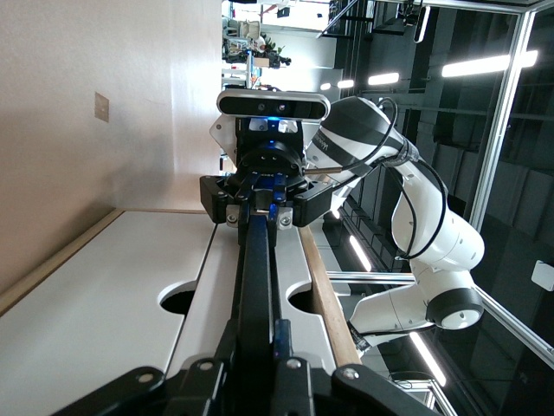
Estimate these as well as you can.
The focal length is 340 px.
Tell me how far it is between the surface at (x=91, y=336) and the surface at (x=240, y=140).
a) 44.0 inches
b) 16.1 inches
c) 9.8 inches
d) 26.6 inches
c
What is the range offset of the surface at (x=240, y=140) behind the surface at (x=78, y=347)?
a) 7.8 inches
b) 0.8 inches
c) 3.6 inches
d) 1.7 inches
a
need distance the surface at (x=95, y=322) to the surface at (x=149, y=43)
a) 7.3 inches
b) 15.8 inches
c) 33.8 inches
b
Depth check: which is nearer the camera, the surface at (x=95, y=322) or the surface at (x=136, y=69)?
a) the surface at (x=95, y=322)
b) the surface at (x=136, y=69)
a
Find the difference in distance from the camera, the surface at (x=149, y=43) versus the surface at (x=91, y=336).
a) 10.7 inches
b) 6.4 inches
a
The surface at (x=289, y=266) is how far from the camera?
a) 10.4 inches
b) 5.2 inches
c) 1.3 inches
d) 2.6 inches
a
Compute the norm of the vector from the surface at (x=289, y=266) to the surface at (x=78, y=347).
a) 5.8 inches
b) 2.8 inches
a
